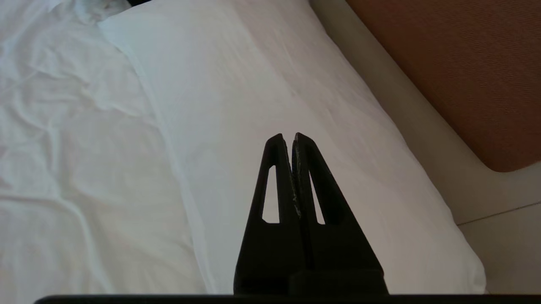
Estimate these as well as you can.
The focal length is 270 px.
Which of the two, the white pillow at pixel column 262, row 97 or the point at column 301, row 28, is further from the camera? The point at column 301, row 28
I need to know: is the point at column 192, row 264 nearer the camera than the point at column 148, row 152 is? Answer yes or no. Yes
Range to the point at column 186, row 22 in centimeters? 45.4 centimetres
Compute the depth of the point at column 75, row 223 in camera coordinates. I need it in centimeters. 42.7 centimetres
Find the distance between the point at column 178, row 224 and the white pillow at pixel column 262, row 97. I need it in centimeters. 25.5 centimetres
